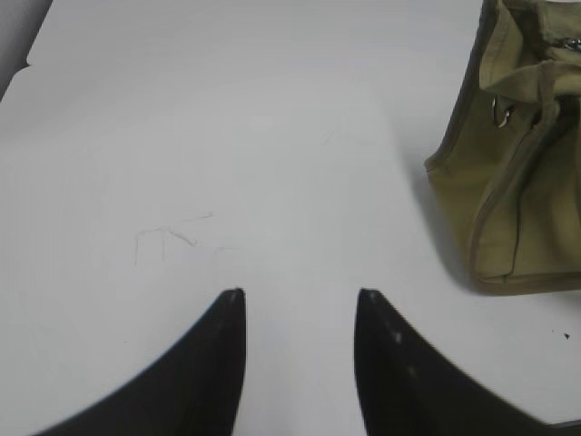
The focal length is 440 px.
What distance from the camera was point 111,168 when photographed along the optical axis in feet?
1.517

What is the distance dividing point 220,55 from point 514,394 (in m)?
0.519

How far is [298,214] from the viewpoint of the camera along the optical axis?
417 millimetres

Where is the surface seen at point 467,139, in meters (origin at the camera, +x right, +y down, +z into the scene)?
(0.138, -0.052, 0.356)

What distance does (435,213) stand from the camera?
1.370ft

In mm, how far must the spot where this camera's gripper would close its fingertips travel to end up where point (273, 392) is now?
212

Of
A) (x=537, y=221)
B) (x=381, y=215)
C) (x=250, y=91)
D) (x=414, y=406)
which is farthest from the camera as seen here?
(x=250, y=91)

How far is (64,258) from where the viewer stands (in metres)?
0.386

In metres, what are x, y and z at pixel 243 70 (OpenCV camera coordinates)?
(-0.065, -0.178, 0.590)

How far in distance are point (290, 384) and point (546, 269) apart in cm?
20.5

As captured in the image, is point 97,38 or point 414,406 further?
point 97,38

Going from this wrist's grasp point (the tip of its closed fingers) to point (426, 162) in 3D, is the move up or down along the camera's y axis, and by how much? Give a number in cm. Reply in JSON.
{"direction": "up", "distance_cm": 7.3}

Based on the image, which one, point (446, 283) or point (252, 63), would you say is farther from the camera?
point (252, 63)

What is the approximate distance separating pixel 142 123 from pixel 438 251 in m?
0.352

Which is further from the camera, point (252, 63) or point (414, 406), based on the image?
point (252, 63)

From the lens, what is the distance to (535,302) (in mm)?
354

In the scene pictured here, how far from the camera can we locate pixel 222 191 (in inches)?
17.29

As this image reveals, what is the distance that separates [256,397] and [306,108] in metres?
0.336

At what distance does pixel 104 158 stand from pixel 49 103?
0.136 m

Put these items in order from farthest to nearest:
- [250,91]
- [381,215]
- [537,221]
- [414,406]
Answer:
[250,91], [381,215], [537,221], [414,406]

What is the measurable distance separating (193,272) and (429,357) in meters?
0.311

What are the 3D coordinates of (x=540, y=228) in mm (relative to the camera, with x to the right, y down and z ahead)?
(172, 16, 312)

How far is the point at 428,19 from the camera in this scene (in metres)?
0.680

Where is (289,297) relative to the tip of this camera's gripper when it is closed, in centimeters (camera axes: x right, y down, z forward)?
(-0.5, 4.2, 23.9)

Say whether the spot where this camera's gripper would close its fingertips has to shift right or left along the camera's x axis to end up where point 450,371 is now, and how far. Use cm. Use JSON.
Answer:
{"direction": "right", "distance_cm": 2.6}

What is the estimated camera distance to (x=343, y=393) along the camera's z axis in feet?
1.009

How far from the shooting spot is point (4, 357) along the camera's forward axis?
327mm
